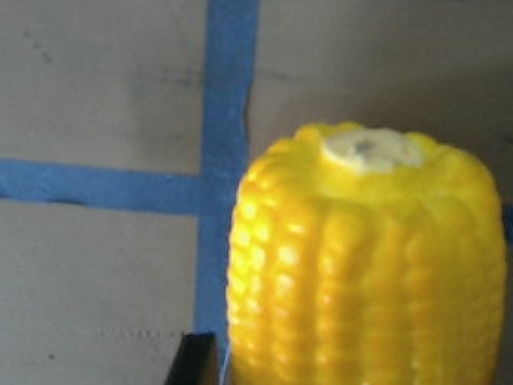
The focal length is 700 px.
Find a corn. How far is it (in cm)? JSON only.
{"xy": [369, 260], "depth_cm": 11.4}
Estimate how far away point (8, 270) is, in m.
0.164
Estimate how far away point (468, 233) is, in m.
0.120
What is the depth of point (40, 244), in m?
0.162
